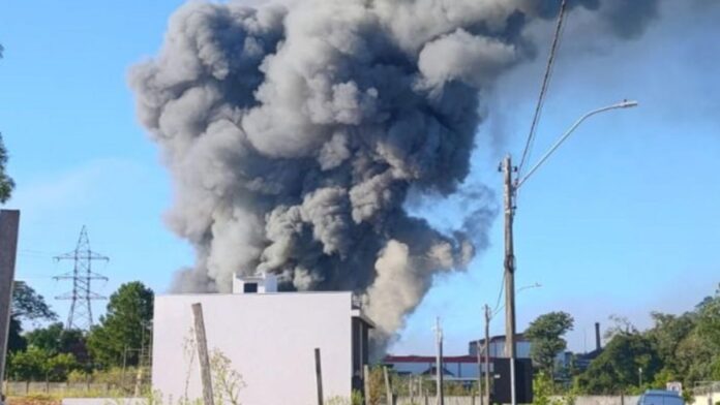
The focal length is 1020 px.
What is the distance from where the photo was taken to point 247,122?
61031mm

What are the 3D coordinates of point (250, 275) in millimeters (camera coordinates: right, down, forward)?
(-6312, 4218, 58875)

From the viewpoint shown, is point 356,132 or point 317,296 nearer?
point 317,296

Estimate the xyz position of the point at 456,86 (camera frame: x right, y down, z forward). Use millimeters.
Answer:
(5321, -6402, 56000)

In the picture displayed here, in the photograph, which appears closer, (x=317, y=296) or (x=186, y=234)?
(x=317, y=296)

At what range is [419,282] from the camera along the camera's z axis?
6094 centimetres

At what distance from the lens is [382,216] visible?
2277 inches

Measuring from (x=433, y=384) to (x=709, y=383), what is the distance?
18.3 metres

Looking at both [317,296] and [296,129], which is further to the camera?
[296,129]

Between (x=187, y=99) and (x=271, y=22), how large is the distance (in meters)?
7.10

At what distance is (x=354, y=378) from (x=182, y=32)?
25502 mm

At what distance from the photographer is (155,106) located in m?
63.2

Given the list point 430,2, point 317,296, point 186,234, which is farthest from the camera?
point 186,234

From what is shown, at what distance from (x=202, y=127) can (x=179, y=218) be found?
6.89 m

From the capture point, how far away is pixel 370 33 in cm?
5703

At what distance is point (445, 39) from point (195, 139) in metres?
17.1

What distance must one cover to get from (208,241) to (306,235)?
10.3m

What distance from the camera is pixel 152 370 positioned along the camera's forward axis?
152 feet

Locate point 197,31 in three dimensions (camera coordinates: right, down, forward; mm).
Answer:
(-9563, -10049, 59750)

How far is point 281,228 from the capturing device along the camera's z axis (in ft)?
194

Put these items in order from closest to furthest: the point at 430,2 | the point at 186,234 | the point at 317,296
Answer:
the point at 317,296 → the point at 430,2 → the point at 186,234

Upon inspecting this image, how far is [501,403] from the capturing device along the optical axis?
683 inches

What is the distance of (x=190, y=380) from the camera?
4462cm
